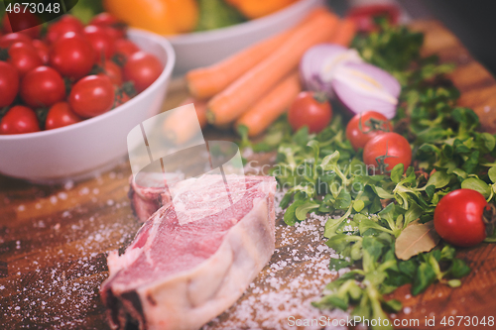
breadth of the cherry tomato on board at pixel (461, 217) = 31 millimeters
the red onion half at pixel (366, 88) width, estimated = 53 millimeters
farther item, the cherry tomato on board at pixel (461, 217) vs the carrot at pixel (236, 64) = The carrot
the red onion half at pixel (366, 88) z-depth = 366 millimeters
